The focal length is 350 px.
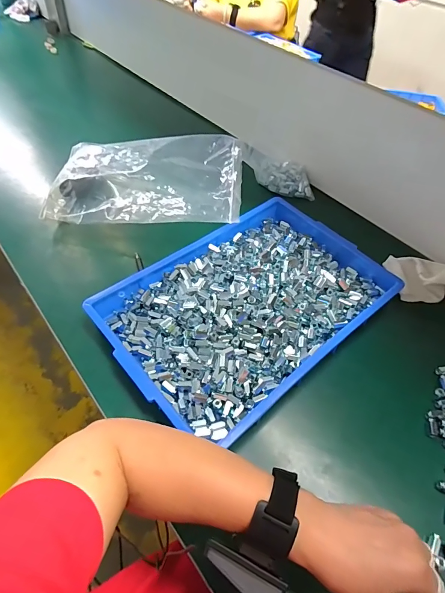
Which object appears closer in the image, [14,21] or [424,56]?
[14,21]

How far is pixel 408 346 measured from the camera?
0.561m

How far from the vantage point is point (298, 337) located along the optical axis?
1.706ft

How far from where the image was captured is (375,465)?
43.6 cm

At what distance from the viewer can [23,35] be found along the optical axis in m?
1.571

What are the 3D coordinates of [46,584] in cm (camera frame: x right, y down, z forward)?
(-9.2, 15.1, 18.3)

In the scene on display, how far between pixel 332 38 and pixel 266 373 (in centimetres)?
193.0

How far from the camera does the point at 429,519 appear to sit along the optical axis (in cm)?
39.7

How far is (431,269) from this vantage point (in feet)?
1.977

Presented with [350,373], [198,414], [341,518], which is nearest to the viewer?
[341,518]

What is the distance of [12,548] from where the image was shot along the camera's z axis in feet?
0.632

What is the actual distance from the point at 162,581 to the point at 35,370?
1.136 meters

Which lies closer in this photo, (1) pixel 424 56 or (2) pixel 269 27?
(2) pixel 269 27

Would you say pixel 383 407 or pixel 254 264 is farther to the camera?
pixel 254 264

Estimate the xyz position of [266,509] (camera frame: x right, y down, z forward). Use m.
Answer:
(0.034, 0.165, 0.270)

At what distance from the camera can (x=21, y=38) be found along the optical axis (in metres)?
1.575

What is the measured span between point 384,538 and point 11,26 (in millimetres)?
2152

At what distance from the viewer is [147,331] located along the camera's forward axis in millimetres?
514

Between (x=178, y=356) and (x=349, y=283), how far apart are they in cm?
31.3

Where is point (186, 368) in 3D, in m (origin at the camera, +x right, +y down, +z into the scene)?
(-0.050, 0.098, 0.475)

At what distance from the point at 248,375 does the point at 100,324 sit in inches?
8.73

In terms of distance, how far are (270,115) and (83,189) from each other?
482mm

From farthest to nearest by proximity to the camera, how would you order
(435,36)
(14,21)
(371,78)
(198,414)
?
(371,78) → (435,36) → (14,21) → (198,414)
